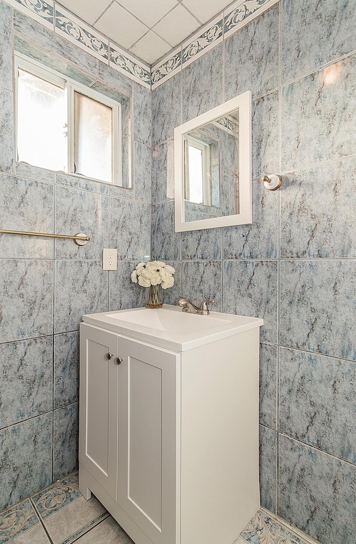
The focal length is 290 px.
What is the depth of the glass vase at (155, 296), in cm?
169.8
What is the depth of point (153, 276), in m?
1.640
